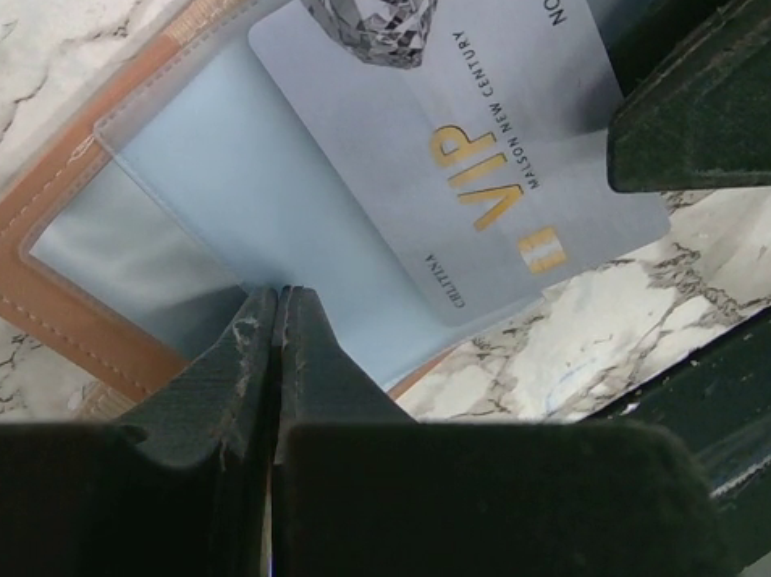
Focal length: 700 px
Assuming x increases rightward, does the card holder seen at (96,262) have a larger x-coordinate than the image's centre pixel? no
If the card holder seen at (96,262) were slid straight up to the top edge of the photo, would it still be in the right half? no
